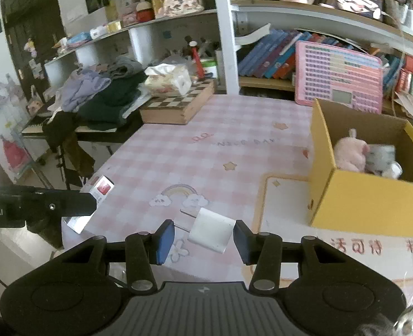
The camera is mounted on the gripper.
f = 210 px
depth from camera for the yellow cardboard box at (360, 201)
215 millimeters
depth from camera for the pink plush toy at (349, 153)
297 millimeters
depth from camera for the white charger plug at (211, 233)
132 millimeters
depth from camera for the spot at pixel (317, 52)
521 millimeters
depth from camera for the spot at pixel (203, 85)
666 millimeters
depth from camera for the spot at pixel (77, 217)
136 millimeters
